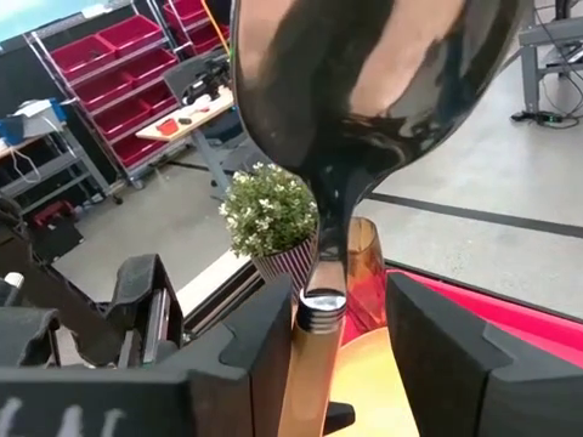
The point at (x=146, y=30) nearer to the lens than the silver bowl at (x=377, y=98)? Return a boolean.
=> false
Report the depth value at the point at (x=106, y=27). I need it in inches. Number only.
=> 158.7
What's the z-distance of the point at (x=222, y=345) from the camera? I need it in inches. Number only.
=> 2.6
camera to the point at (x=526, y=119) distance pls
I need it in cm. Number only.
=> 242.6
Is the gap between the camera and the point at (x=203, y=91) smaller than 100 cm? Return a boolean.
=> false
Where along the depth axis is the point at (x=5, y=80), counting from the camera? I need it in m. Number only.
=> 3.664
